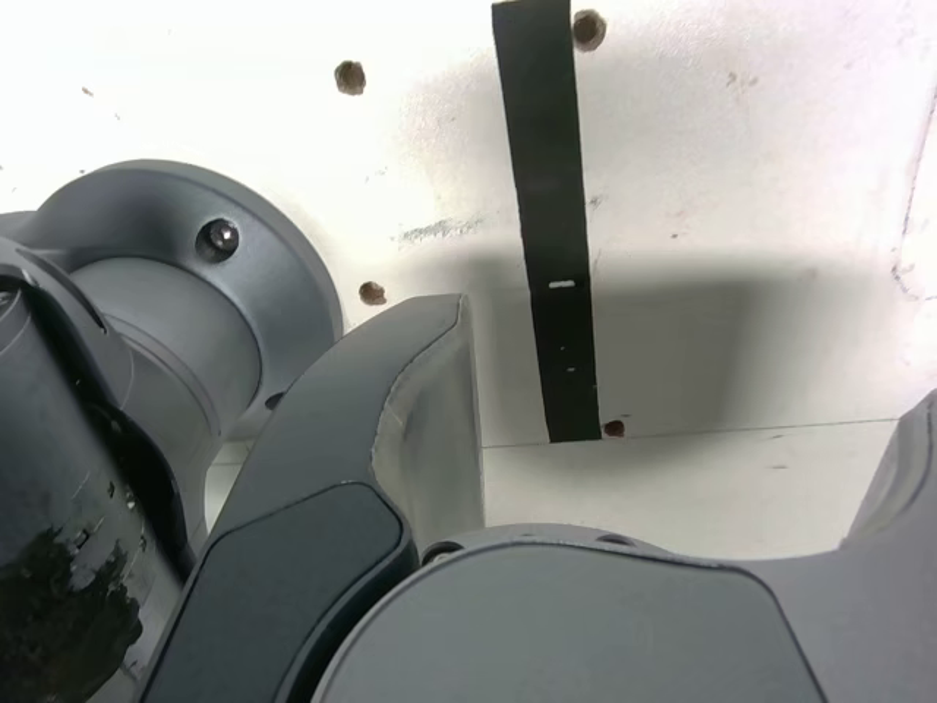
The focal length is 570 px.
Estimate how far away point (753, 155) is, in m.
0.159
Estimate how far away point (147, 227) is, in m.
0.168
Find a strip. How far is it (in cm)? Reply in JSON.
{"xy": [554, 236], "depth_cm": 17.7}
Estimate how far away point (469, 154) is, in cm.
16.4
